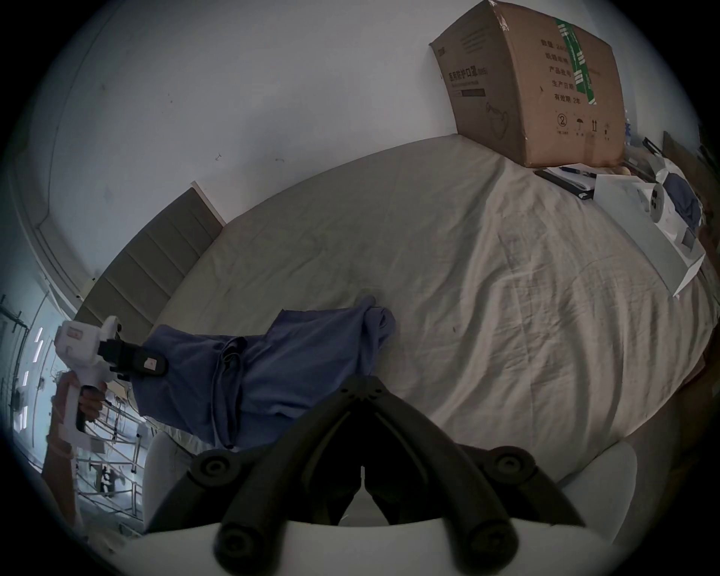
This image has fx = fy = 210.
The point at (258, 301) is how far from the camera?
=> Around 39.5 centimetres.
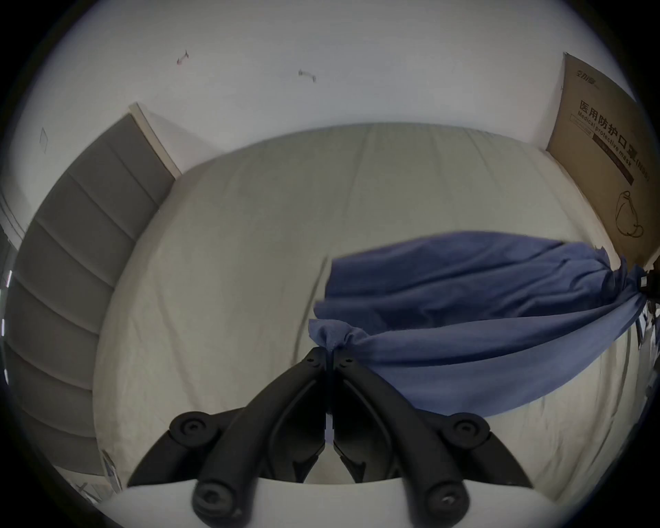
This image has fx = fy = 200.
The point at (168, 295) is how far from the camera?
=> Around 24.7 centimetres.
